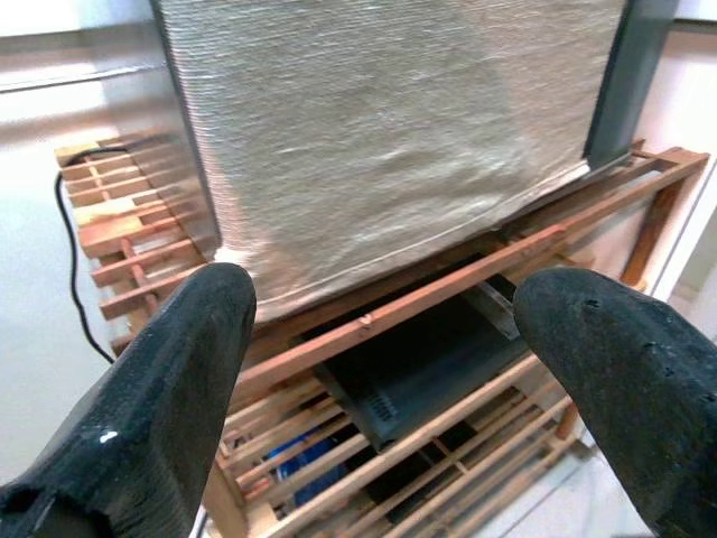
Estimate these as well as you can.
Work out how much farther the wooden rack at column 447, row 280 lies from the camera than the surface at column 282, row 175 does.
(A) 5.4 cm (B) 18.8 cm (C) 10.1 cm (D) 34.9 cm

(C) 10.1 cm

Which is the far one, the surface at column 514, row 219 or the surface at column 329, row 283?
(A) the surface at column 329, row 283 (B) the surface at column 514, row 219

(B) the surface at column 514, row 219

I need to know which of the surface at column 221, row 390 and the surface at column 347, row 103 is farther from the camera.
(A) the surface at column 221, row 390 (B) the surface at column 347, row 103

(B) the surface at column 347, row 103

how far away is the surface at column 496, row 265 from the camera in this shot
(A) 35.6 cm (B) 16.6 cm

(A) 35.6 cm

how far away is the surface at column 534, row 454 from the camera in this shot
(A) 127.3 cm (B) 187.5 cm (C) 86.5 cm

(C) 86.5 cm

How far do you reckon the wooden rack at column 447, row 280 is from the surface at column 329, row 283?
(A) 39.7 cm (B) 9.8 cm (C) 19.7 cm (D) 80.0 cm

(B) 9.8 cm

